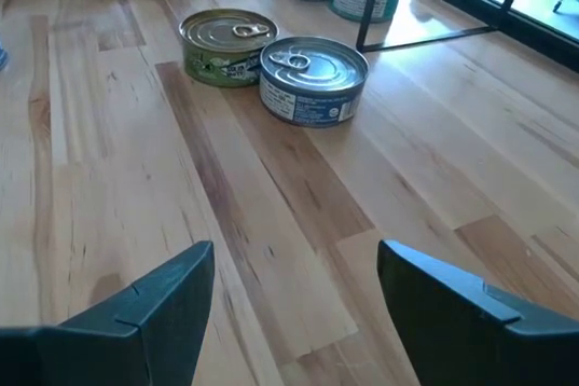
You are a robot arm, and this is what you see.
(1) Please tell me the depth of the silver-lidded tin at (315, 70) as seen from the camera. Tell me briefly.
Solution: The distance between the lens and the silver-lidded tin at (315, 70) is 27.2 centimetres.
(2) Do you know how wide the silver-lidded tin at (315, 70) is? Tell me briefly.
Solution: The physical width of the silver-lidded tin at (315, 70) comes out to 7.7 centimetres.
